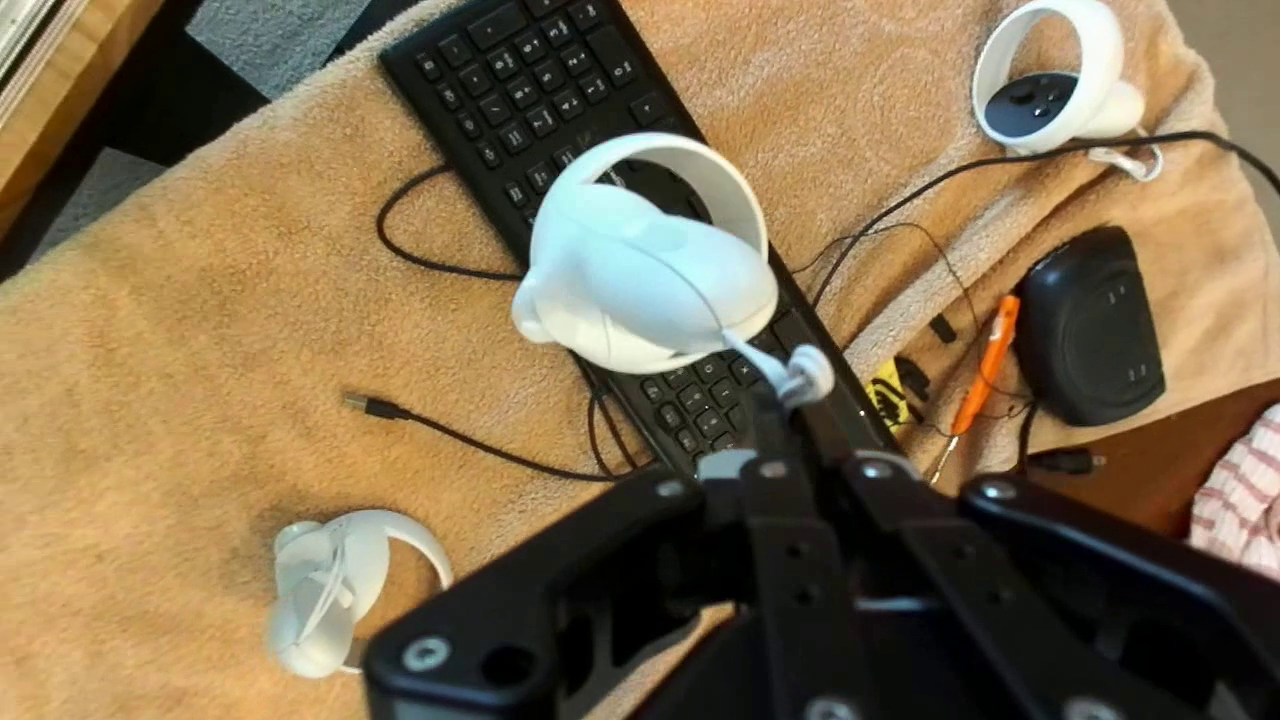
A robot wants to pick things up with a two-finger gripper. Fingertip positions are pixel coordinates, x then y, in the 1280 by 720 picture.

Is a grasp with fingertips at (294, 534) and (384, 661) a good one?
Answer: Yes

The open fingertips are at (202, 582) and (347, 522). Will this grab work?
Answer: No

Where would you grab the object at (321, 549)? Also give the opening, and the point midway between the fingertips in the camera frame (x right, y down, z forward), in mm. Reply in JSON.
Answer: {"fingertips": [[220, 643], [387, 605]], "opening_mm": 76, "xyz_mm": [-164, 126, 354]}

